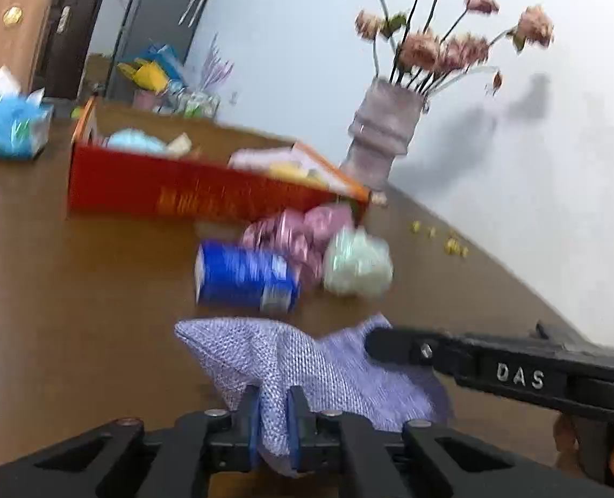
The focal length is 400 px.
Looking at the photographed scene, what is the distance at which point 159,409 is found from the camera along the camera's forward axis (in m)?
0.188

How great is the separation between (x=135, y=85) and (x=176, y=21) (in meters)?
0.611

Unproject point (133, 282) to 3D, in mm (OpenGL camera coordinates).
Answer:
(-128, -23, -277)

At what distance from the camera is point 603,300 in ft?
2.005

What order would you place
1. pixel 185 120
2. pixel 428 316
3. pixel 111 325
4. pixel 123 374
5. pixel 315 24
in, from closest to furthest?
pixel 123 374 → pixel 111 325 → pixel 428 316 → pixel 185 120 → pixel 315 24

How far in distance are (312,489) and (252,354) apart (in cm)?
8.4

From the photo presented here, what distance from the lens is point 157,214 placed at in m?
0.371

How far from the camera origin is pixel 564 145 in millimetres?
692

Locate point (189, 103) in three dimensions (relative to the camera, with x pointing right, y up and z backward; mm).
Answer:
(-626, 815, -2045)

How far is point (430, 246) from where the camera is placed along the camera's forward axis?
668 millimetres

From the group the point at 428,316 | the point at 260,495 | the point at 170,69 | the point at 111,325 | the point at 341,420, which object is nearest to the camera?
the point at 341,420

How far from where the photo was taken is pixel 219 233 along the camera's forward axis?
0.394m

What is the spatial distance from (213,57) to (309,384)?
262.2 cm

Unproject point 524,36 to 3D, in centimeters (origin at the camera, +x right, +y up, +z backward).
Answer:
(42.8, 42.6, -62.2)

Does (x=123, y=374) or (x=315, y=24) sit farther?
(x=315, y=24)

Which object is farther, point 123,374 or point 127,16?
point 127,16

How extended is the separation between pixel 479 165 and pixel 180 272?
2.563 ft

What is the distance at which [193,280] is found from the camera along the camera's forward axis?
1.019 ft

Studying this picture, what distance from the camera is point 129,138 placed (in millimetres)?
459

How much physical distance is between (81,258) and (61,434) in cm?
16.3

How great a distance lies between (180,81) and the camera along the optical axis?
2366mm

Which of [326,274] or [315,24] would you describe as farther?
[315,24]

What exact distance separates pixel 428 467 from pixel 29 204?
15.28 inches
